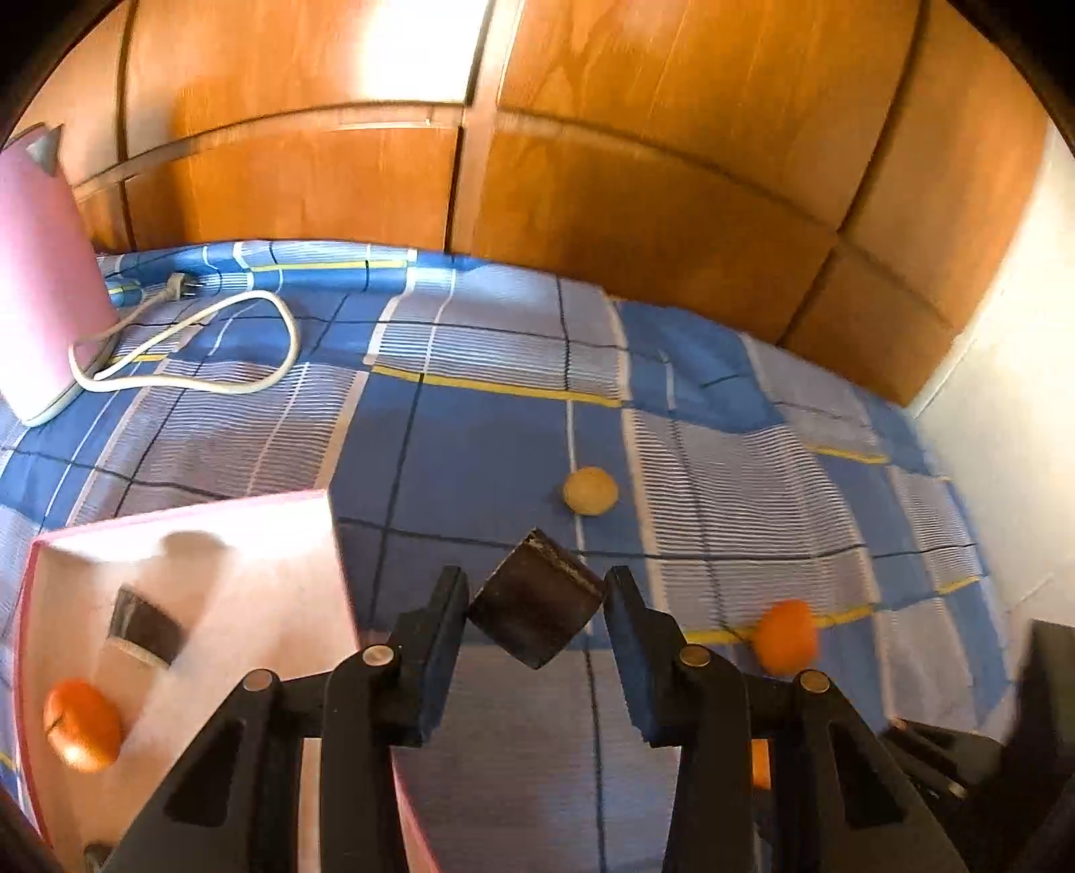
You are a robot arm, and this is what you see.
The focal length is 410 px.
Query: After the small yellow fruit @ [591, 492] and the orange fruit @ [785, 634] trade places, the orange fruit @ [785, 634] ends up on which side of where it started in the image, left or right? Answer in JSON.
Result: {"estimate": "left"}
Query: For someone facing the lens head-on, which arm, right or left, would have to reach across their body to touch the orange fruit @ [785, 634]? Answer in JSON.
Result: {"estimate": "right"}
